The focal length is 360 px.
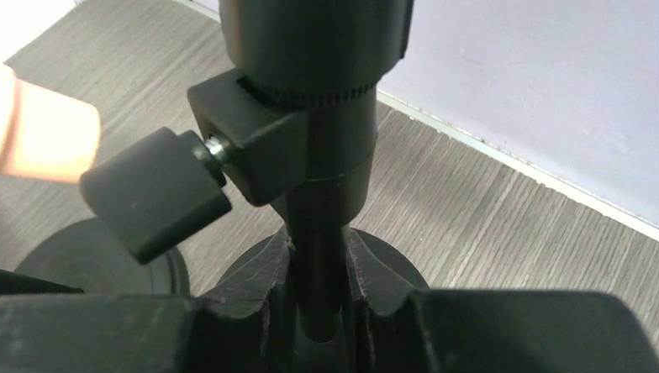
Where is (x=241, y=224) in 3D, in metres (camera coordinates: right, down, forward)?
(-0.055, 0.024, 0.227)

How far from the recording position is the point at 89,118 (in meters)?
0.102

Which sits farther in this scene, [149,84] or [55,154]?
[149,84]

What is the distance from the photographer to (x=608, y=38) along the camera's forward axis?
162 mm

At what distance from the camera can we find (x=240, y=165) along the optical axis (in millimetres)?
63

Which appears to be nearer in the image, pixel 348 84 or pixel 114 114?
pixel 348 84

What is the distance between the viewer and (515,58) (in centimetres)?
19.6

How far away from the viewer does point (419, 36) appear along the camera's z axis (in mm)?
224

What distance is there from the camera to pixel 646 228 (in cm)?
20.6

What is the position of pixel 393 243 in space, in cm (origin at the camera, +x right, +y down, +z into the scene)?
(3.7, 3.3, 21.2)

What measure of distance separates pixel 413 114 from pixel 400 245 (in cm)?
9.5

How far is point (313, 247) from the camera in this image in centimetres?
9.5

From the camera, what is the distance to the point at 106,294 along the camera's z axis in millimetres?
196

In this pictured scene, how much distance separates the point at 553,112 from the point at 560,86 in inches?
0.70

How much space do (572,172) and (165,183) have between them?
23.6cm

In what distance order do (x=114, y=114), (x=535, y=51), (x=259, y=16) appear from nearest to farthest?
(x=259, y=16) < (x=535, y=51) < (x=114, y=114)

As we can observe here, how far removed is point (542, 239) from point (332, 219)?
16.7 cm

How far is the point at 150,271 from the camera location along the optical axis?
0.667ft

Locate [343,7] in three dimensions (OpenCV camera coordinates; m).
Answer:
(0.002, -0.026, 0.053)

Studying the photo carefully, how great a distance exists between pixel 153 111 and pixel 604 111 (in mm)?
293

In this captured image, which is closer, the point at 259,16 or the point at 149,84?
the point at 259,16

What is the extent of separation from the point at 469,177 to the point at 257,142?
19.2 centimetres

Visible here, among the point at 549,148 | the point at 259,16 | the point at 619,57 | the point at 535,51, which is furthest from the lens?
the point at 549,148
